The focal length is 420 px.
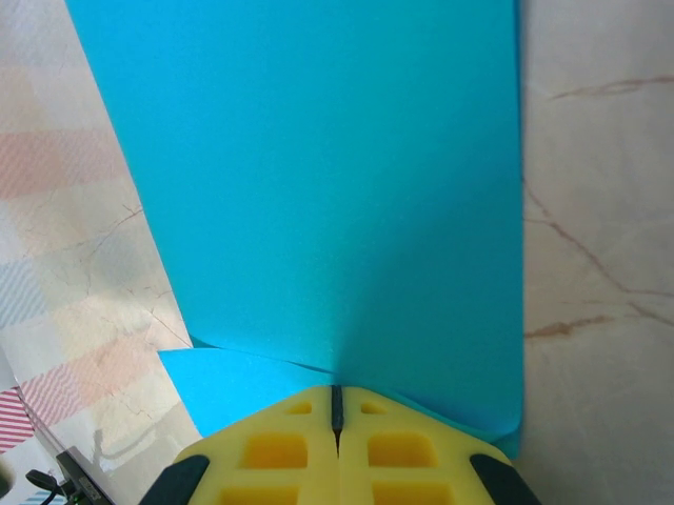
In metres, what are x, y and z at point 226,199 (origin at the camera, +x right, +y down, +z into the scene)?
(-0.025, -0.013, 0.097)

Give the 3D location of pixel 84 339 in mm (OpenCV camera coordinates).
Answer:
(-141, 49, 233)

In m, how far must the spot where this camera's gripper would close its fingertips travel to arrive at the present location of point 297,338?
0.02

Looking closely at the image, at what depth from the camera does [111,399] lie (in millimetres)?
240

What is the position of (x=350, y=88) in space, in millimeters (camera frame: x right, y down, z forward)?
(3, -26, 66)

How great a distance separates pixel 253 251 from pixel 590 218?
0.07 metres

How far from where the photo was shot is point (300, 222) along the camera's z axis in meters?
0.08

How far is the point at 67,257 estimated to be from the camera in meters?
0.20

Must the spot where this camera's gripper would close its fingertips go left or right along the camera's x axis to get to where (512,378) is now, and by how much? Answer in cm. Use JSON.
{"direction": "right", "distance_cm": 2.7}

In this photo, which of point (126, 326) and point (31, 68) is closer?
point (31, 68)

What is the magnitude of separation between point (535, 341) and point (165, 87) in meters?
0.09

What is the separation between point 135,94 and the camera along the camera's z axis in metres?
0.11

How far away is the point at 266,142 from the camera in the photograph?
0.08 m

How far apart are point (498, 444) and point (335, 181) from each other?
0.176 ft

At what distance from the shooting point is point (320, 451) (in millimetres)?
63

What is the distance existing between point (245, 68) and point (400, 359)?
6.3 centimetres

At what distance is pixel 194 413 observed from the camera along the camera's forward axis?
15.2 cm

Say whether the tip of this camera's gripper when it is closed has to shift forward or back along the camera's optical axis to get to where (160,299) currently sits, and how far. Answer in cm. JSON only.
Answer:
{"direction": "forward", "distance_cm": 5.1}

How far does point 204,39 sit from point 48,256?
198 mm

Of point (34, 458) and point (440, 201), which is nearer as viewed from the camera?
point (440, 201)

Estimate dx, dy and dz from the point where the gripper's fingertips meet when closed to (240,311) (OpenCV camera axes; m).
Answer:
(-0.026, -0.020, 0.016)

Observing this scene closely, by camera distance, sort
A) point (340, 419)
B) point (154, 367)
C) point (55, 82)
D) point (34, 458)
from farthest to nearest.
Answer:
point (34, 458)
point (154, 367)
point (55, 82)
point (340, 419)

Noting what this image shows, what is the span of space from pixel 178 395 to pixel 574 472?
5.65 inches

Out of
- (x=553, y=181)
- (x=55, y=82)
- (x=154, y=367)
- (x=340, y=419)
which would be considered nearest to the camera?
(x=553, y=181)

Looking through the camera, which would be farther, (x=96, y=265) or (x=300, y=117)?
(x=96, y=265)

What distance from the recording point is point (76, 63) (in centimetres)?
12.6

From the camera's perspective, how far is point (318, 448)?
64 millimetres
